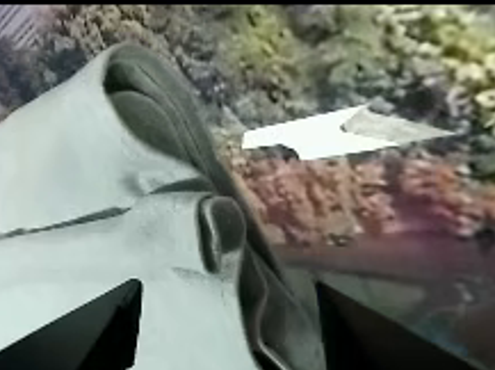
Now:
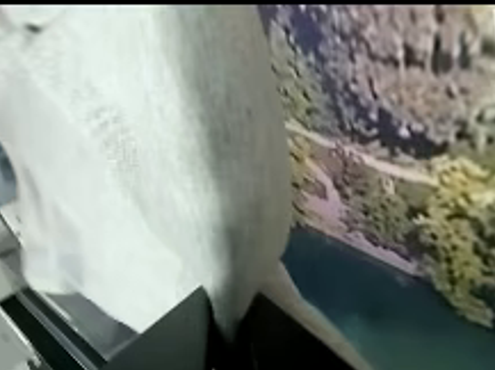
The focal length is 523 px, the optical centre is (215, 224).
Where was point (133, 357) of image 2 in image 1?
on the gripper
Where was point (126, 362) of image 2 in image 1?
on the gripper
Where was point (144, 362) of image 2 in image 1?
on the gripper
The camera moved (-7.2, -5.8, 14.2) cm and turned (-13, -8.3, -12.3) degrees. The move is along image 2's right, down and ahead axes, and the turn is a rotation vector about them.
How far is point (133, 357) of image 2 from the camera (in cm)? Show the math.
Same point in image 1: it moves with the camera, so can't triangulate
Depth by eye ~ 11.0 cm
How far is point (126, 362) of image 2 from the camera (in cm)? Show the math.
Same point in image 1: it moves with the camera, so can't triangulate
Depth by eye ~ 10.8 cm
